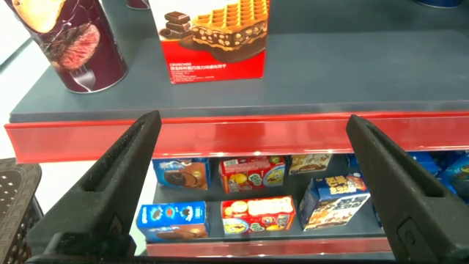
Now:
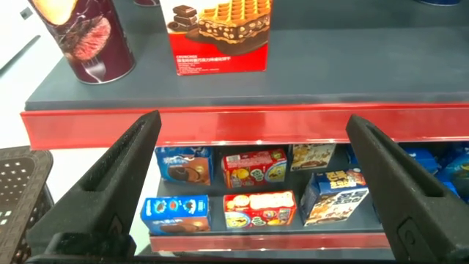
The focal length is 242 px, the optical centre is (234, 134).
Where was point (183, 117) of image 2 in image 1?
[177, 128]
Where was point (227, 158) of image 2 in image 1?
[224, 162]
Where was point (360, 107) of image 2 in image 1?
[361, 116]
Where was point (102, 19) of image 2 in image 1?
[90, 26]
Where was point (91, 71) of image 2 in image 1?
[79, 80]
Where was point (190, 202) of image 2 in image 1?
[187, 208]
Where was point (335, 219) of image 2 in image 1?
[335, 224]
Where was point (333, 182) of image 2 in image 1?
[332, 188]
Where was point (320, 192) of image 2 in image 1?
[320, 198]
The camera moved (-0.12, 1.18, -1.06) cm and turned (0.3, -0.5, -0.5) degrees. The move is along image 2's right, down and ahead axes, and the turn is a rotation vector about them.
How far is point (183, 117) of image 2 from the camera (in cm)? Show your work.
Match in image 1: (177, 128)
Lens distortion: small
Without the rotation = (177, 128) rotated by (-0.3, 0.5, 0.5) degrees = (179, 129)
Parallax in y = 129 - 117 = 12 px
Pixels from centre = 129 - 134 = -5 px
Depth = (focal length * move down - pixels from centre * move ahead) / parallax = (242 * 1.18 - (-5) * (-1.06)) / 12 = (285.56 - 5.3) / 12 = 280.26 / 12 = 23.4 cm
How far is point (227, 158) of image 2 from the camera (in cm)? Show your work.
Match in image 1: (224, 162)
Lens distortion: small
Without the rotation = (224, 162) rotated by (-0.3, 0.5, 0.5) degrees = (226, 163)
Parallax in y = 163 - 158 = 5 px, too small to triangulate
Depth by eye: about 55.2 cm
